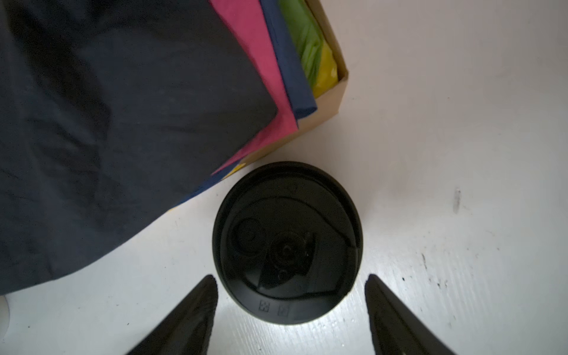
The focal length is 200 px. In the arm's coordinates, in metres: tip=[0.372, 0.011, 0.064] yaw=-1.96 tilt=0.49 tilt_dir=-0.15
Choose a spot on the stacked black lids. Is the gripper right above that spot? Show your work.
Stacked black lids: pixel (287, 243)
Spot straight below the gripper: (290, 277)
Gap right in the picture ≈ -0.001 m
Gap up in the picture ≈ 0.017 m
Picture right, in the arm's axes = (cos(yaw), sin(yaw)) = (cos(-1.96), sin(-1.96)) = (-0.379, -0.925)
Picture up, in the arm's axes = (-sin(yaw), cos(yaw)) = (0.925, -0.379)
Move = gap right · picture right + gap up · picture up = -0.001 · (-0.379, -0.925) + 0.017 · (0.925, -0.379) = (0.016, -0.006) m
Target = tip + move = (0.372, 0.011) + (0.016, -0.006) = (0.388, 0.005) m
Distance to move = √(0.016² + (-0.006)²) = 0.017 m
Lined up (within 0.02 m)? 0.017 < 0.02, so yes
